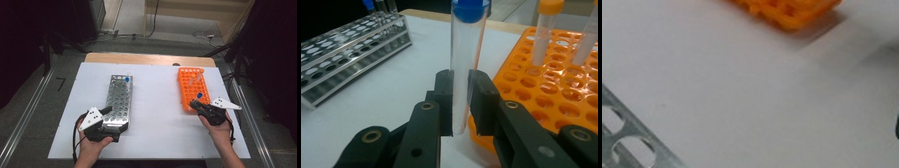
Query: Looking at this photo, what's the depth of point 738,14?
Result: 17 inches
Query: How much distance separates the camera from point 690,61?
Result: 13 inches
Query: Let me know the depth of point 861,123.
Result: 13 inches
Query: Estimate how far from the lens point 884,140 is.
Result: 13 inches
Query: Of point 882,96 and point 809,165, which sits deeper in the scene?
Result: point 882,96
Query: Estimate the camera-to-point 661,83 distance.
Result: 12 inches
